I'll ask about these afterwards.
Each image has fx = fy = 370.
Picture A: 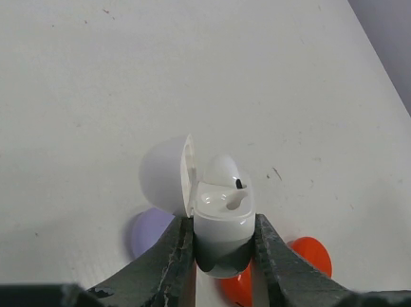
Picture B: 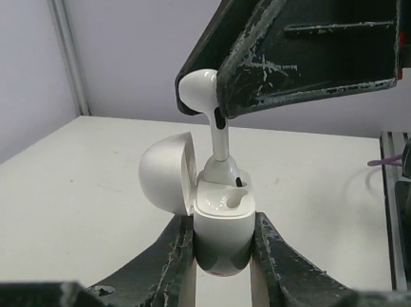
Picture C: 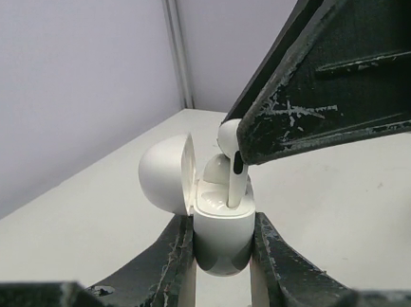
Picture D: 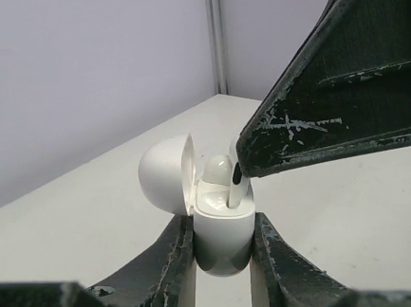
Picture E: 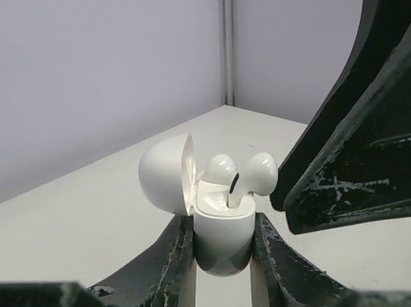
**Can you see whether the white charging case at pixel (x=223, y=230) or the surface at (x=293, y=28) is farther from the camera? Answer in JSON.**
{"result": "surface at (x=293, y=28)"}

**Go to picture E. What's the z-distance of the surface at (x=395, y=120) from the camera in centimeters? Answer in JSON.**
{"result_cm": 11.5}

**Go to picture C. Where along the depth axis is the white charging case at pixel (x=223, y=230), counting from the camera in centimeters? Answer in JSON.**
{"result_cm": 11.5}

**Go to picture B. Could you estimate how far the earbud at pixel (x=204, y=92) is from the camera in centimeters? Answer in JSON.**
{"result_cm": 11.9}

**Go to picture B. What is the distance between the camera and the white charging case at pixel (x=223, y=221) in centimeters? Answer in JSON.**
{"result_cm": 11.5}

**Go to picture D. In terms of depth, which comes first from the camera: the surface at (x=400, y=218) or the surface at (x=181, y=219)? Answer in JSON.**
{"result": "surface at (x=181, y=219)"}

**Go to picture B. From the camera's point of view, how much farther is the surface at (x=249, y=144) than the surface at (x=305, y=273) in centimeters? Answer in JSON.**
{"result_cm": 65.8}

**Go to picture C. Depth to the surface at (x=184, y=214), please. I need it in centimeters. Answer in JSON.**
{"result_cm": 12.5}

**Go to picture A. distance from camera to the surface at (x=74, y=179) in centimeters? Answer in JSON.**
{"result_cm": 24.3}

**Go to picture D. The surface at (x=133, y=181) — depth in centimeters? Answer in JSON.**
{"result_cm": 63.6}

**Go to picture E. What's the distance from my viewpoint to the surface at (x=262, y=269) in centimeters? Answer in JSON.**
{"result_cm": 9.6}

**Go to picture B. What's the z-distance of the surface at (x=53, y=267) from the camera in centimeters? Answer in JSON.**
{"result_cm": 47.2}

